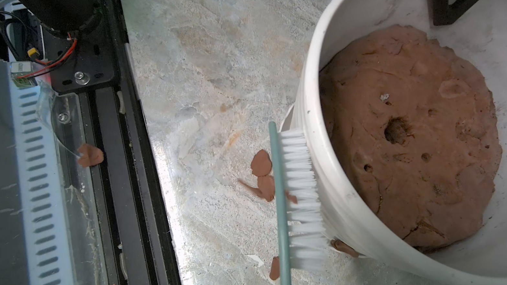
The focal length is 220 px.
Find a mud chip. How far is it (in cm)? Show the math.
Location: (90, 154)
Opposite edges: (79, 155), (103, 155)
Size in the image = 103 - 79 = 24 px
Real size ≈ 2.6 cm
Distance = focal length · real size / size in the image = 220 · 2.6 / 24 = 23.8 cm
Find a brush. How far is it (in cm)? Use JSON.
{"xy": [300, 196], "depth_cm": 10.2}
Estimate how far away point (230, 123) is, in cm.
26.9
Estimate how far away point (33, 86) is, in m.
0.245
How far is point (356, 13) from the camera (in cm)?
13.8
